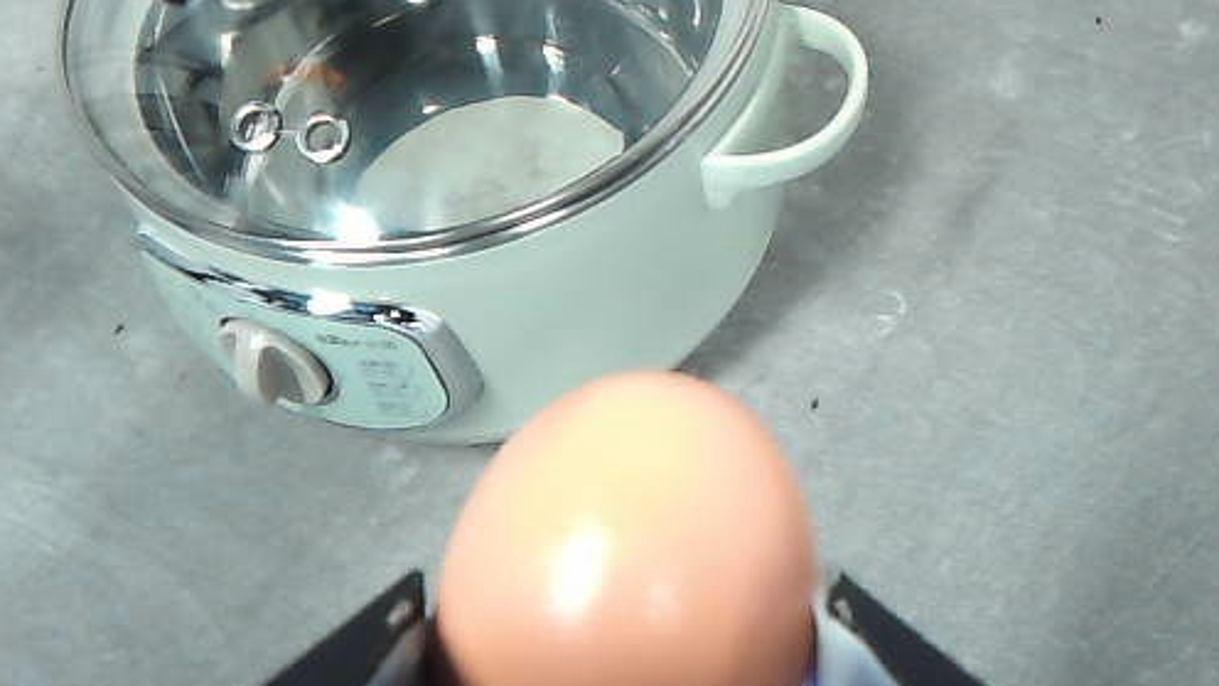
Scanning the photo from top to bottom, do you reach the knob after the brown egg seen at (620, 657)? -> no
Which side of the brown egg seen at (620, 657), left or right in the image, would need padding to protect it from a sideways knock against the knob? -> left
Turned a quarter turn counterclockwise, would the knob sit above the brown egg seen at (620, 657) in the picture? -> no
